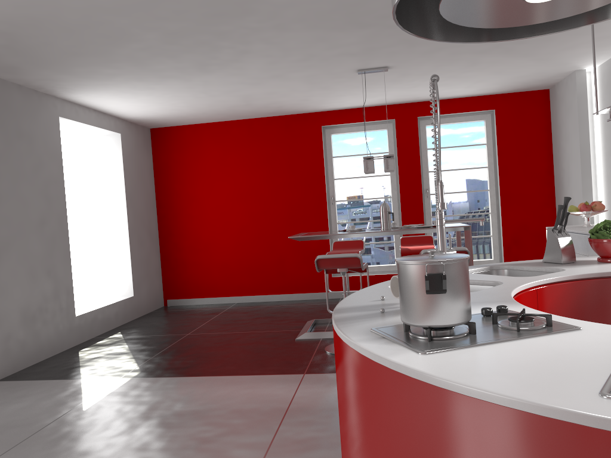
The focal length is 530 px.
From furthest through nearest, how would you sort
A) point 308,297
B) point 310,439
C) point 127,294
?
point 308,297, point 127,294, point 310,439

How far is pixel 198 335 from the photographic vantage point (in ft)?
18.4

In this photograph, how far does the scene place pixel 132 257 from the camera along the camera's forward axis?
6905 mm

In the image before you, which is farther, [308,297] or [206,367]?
[308,297]

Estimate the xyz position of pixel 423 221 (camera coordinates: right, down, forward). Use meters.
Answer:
(1.59, -0.10, 7.16)

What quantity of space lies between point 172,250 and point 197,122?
1.88m

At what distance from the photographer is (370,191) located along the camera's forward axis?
7370 millimetres

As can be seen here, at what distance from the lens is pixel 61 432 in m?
3.19

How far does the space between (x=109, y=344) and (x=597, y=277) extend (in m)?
4.72

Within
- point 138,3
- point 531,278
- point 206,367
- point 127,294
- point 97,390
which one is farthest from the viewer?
point 127,294

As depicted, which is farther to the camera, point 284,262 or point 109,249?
point 284,262

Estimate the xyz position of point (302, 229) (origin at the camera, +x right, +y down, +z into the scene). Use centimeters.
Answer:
(-4, 0, 741)

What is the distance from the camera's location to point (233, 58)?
15.0ft

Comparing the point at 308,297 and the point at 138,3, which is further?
the point at 308,297

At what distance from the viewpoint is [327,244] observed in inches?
290

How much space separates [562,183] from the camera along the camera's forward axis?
21.6 feet

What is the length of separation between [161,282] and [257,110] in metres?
2.89

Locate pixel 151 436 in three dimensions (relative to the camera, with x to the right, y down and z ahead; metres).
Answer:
(-0.88, 1.19, 3.03)

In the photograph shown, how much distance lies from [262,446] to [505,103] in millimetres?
5751

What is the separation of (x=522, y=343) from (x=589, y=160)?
18.0ft

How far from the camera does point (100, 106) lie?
6.06 meters

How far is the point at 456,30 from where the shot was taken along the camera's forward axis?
1.43 metres

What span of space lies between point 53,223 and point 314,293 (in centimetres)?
350
